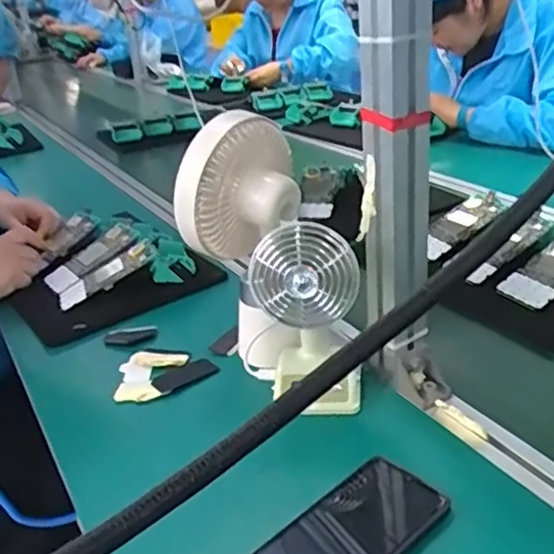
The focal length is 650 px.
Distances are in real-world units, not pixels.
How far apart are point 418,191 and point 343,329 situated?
0.717ft

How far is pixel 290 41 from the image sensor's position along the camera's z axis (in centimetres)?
233.3

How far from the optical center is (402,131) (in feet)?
1.696

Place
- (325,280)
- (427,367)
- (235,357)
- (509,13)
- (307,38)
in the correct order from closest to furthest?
(325,280) → (427,367) → (235,357) → (509,13) → (307,38)

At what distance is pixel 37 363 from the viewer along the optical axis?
761 millimetres

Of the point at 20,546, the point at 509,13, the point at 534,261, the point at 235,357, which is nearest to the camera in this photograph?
the point at 235,357

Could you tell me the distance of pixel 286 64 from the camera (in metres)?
2.169

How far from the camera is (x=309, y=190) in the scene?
1.156 m

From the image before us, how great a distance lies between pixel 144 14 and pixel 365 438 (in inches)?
90.30

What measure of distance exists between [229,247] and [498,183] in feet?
3.281

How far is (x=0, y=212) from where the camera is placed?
1.019 metres

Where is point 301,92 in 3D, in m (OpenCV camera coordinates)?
(0.072, -0.539, 1.903)

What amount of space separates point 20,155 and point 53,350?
3.467ft

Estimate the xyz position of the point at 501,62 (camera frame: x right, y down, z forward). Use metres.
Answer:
(0.503, -0.480, 1.454)

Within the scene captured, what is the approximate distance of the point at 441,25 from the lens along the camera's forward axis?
1372 mm

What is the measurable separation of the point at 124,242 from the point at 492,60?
3.285 ft

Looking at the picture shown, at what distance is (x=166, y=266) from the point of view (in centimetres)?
85.4

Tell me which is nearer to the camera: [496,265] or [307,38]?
[496,265]

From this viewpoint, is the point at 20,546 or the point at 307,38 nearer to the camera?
the point at 20,546

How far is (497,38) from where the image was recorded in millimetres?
1468

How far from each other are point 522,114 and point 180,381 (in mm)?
1014

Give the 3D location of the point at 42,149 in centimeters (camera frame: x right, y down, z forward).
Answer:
(-62.4, -33.8, 173.3)

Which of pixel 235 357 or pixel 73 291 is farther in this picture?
pixel 73 291
